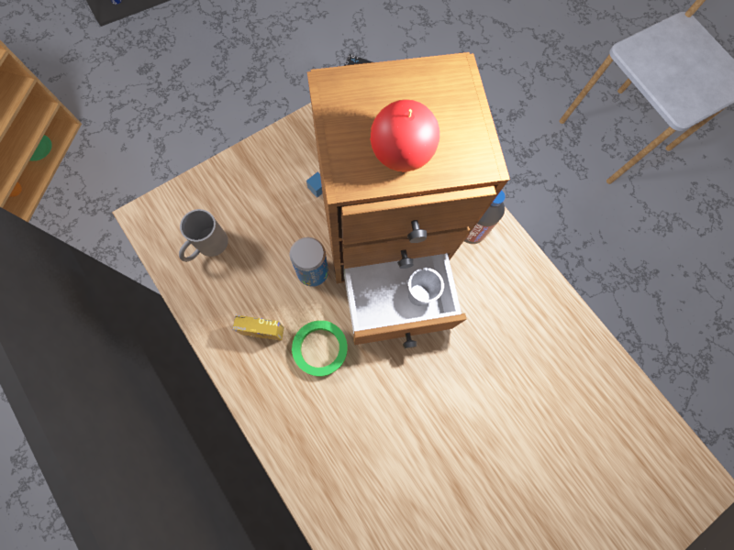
Q: Need depth of the box at (258,327) from the camera.
A: about 0.790 metres
Q: Please compute the straight-line distance between the box at (258,327) and the mug at (200,229).
A: about 0.268 metres
Q: What distance is the can at (309,261) from the camera at?
A: about 0.779 metres
Q: Q: distance between point (99,507) and the block at (315,184)?
A: about 0.658 metres
Q: Work out how far the block at (315,184) is from the camera's viewpoint.
A: about 0.920 metres
